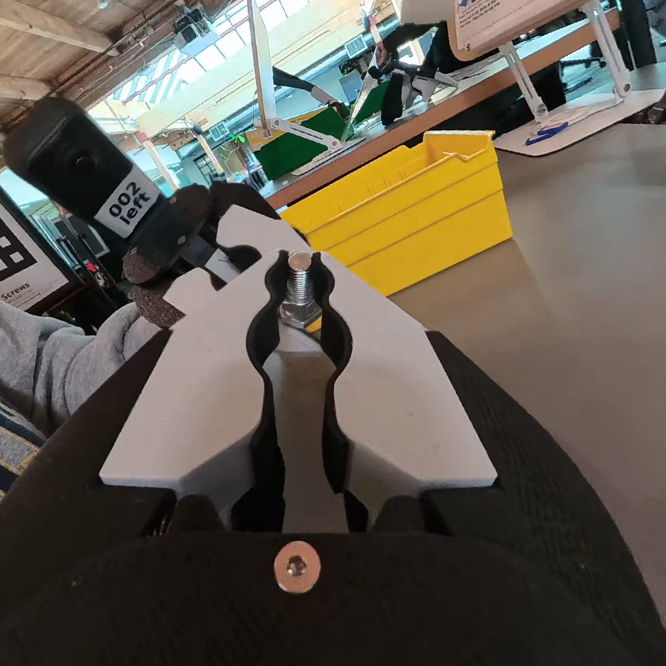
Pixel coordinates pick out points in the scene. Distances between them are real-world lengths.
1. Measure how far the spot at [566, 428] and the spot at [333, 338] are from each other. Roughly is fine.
0.16 m
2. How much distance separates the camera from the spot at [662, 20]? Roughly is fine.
2.56 m
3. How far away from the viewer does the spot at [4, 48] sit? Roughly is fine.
3.94 m
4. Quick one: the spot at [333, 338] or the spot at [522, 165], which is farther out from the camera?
The spot at [522, 165]
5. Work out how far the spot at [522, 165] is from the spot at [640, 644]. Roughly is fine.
0.60 m
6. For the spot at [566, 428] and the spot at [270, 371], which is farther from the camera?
The spot at [270, 371]
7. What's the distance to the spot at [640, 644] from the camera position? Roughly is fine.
0.05 m
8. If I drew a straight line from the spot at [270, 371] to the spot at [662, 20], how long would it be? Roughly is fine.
3.71 m
